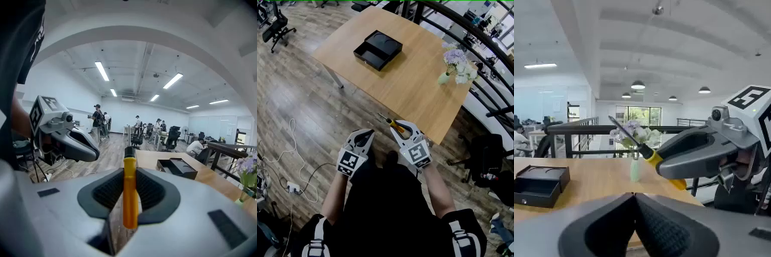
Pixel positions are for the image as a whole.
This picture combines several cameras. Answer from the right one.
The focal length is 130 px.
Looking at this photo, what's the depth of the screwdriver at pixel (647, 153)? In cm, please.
About 16 centimetres.
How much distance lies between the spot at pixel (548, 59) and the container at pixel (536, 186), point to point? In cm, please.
About 595 centimetres.
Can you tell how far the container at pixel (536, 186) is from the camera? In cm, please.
About 48 centimetres.
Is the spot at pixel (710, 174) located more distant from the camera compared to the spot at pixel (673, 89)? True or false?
False.
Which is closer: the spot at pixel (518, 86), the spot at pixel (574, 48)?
The spot at pixel (574, 48).
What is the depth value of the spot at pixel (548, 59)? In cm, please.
About 424 centimetres.
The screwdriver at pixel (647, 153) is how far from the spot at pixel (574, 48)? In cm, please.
About 231 centimetres.
